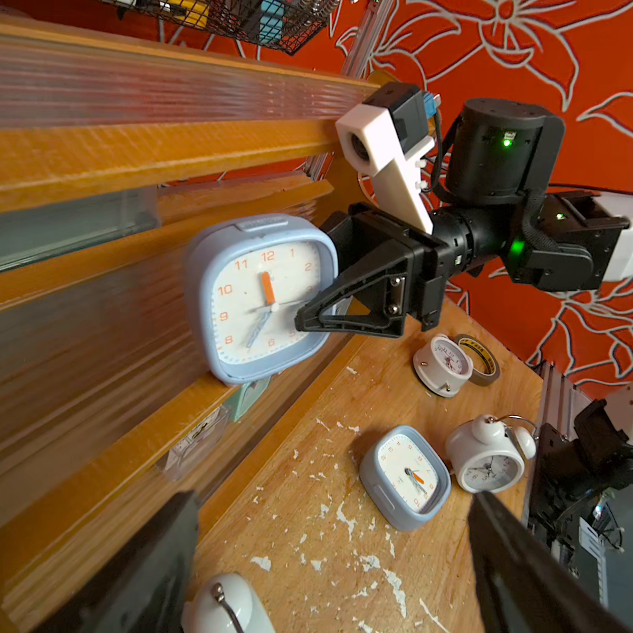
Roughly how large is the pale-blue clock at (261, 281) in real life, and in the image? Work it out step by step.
Real span ≈ 10.0 cm
Endpoints: (250, 217), (277, 371)
Span in pixels = √((277 - 250)² + (371 - 217)²) = 156 px
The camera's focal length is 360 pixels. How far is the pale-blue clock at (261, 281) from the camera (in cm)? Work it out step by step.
Depth = focal length × real span / span in pixels = 360 × 10.0 / 156 = 23.1 cm
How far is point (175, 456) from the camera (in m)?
0.282
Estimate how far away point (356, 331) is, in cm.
25.4
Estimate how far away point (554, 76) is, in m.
0.642
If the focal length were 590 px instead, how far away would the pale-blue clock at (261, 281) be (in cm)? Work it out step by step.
Depth = focal length × real span / span in pixels = 590 × 10.0 / 156 = 37.8 cm
